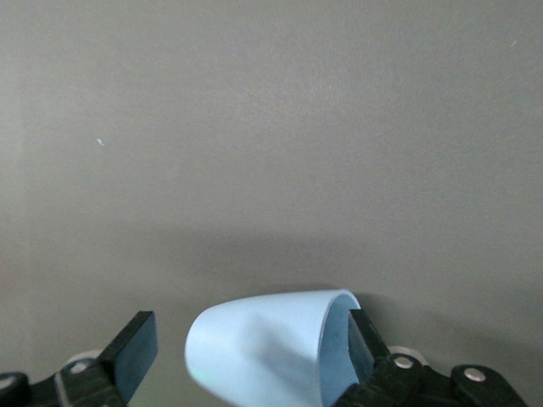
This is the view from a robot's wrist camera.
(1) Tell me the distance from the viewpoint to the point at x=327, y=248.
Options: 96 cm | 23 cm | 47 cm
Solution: 23 cm
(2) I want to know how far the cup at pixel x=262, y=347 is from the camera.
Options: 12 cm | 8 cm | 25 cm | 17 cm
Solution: 17 cm
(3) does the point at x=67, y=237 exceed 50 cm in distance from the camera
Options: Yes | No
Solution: No
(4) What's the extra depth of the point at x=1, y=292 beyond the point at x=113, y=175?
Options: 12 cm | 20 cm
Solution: 12 cm
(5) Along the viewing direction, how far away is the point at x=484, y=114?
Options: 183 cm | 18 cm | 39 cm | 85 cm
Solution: 18 cm
